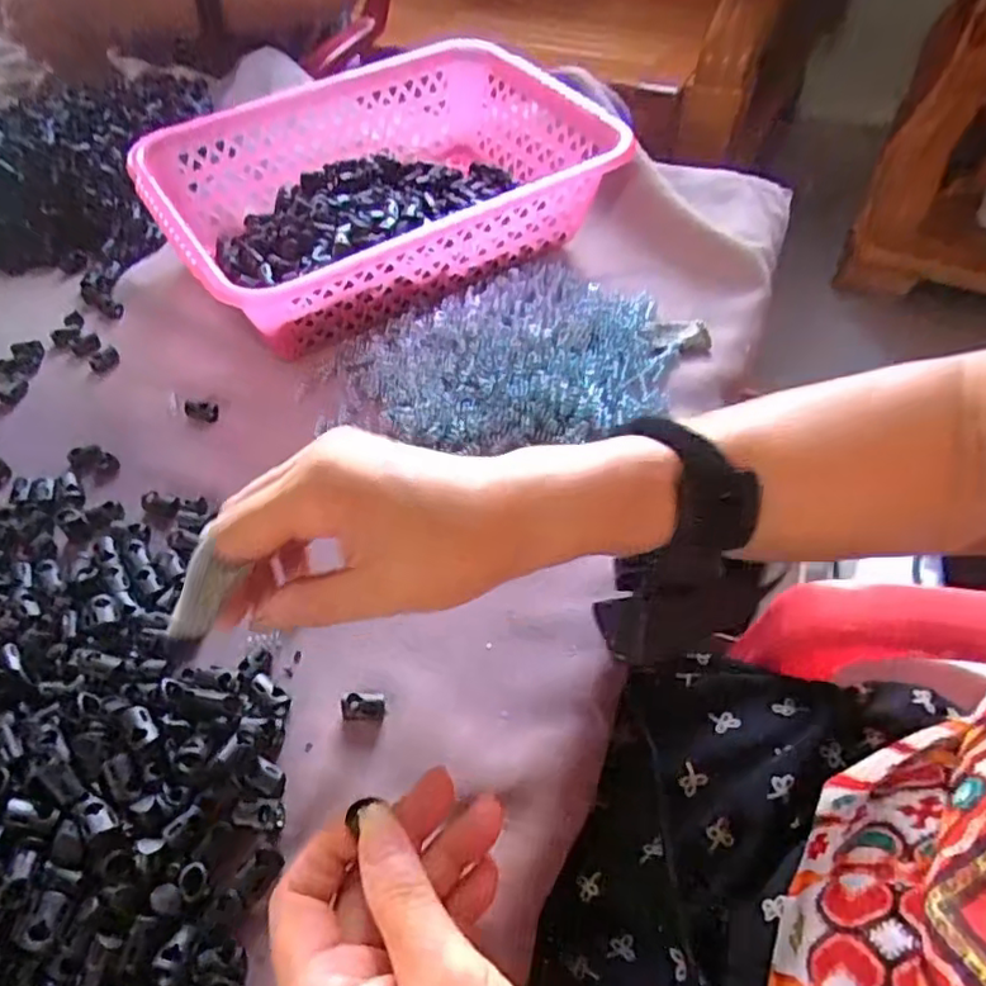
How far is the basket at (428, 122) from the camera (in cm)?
52.7
